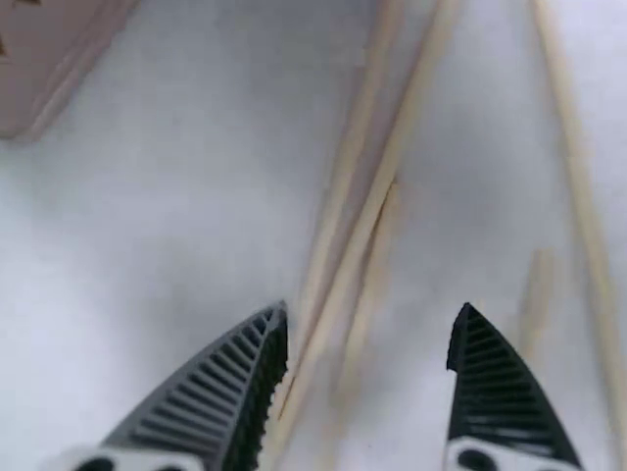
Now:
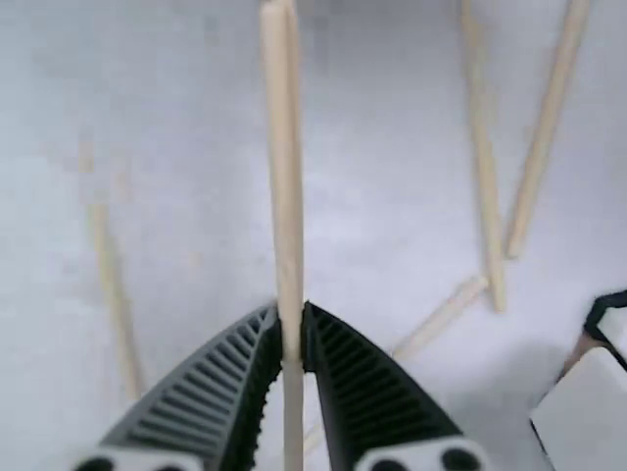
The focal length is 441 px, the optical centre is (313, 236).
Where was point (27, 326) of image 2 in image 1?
out of view
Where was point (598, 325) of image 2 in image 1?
out of view
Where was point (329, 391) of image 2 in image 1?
on the gripper
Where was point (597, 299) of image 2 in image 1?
out of view
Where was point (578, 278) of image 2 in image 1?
out of view
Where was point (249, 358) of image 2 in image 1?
on the gripper
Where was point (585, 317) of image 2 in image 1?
out of view
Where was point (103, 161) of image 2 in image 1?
hidden
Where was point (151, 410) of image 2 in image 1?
on the gripper
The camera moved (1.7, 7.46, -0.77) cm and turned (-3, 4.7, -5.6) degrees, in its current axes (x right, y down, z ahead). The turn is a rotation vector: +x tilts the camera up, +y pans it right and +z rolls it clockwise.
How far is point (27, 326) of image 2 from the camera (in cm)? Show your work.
In image 1: out of view, so can't triangulate
Estimated depth ≈ 22.1 cm
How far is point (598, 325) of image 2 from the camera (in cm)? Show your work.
In image 1: out of view, so can't triangulate
Estimated depth ≈ 18.3 cm
